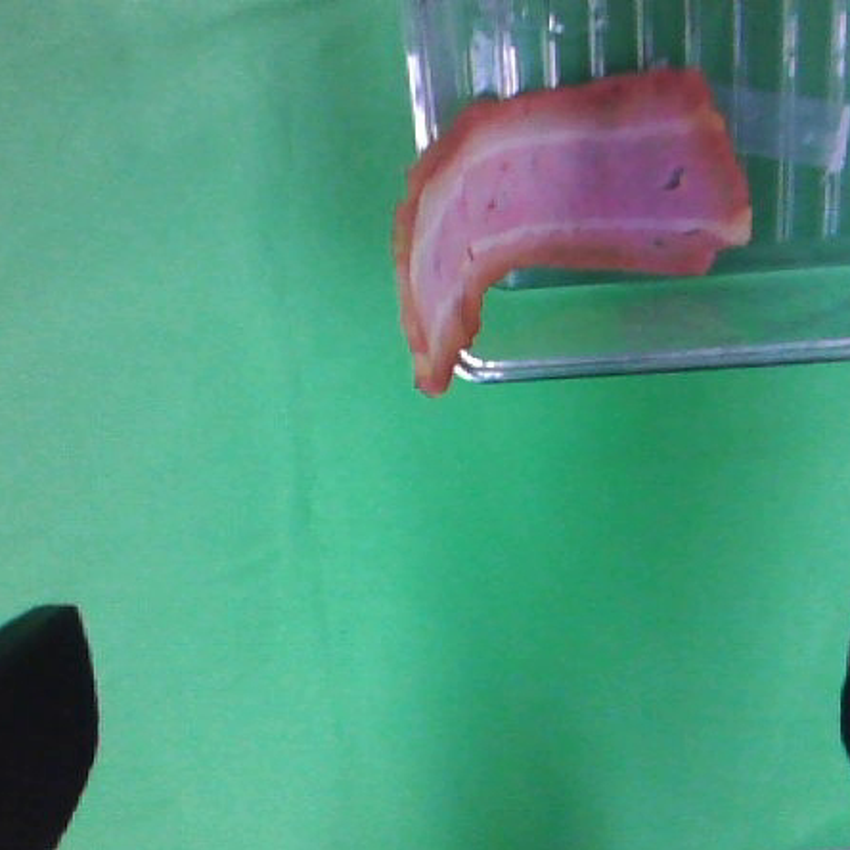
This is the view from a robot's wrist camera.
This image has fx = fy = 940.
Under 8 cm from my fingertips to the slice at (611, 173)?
no
